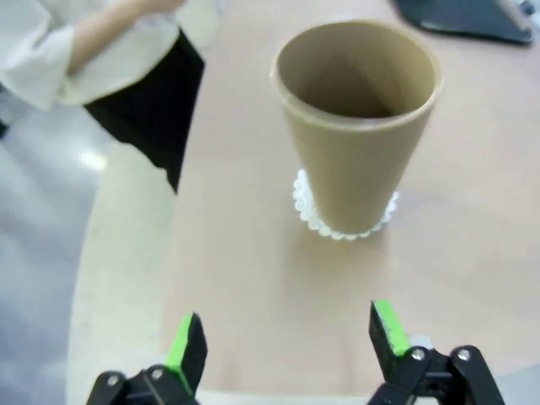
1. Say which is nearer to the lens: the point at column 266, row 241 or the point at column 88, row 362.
the point at column 266, row 241
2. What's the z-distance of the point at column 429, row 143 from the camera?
Estimated at 286 mm.
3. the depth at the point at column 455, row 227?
Maybe 247 mm.
